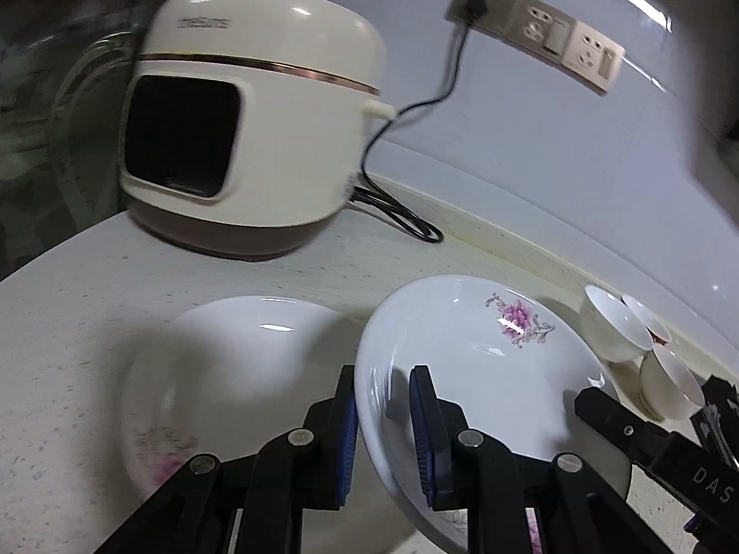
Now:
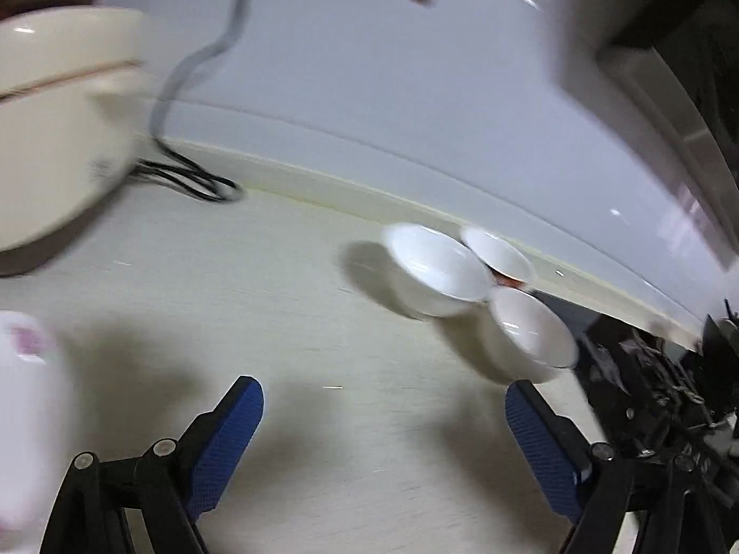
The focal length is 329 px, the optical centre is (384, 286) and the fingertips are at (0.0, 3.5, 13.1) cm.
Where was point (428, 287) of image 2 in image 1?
[621, 333]
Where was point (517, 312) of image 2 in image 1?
[664, 365]
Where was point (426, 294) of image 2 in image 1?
[613, 340]
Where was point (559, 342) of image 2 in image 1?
[691, 391]
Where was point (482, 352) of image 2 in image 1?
[643, 396]
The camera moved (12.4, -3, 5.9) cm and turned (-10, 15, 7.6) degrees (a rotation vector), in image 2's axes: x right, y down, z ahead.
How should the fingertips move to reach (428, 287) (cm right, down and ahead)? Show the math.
In image 1: (621, 333)
Lens distortion: too large to triangulate
Depth by eye ≈ 25.4 cm
Right of the camera = (x - centre x) × depth / focal length = (428 - 384) × 25.4 / 329 = 3.4 cm
Down from the camera = (y - centre y) × depth / focal length = (287 - 286) × 25.4 / 329 = 0.1 cm
Offset = (right, down, depth) - fingertips = (3.4, 0.1, 25.4) - (0.0, 3.5, 13.1) = (3.4, -3.4, 12.3) cm
Between the fingers? no
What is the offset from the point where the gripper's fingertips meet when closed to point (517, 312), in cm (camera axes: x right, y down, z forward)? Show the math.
In image 1: (664, 365)
Lens distortion: too large to triangulate
Depth by eye ≈ 32.1 cm
Right of the camera ≈ 13.9 cm
Down from the camera ≈ 2.7 cm
Offset = (right, down, depth) - fingertips = (13.9, 2.7, 32.1) - (0.0, 3.5, 13.1) = (13.9, -0.8, 19.0) cm
Between the fingers? no
